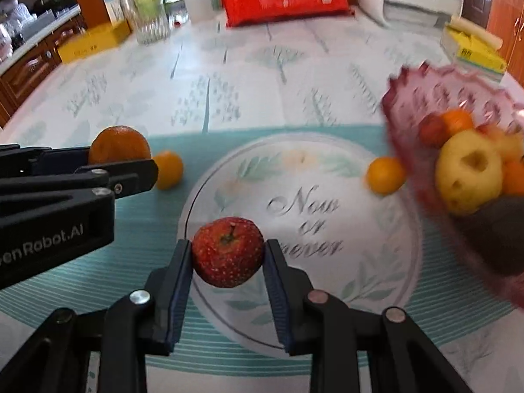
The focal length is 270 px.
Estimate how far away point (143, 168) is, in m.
0.14
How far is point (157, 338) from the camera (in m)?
0.06
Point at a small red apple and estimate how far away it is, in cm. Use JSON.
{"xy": [227, 246], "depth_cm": 10.2}
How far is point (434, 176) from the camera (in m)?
0.18
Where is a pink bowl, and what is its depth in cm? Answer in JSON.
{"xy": [427, 89], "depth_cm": 20.9}
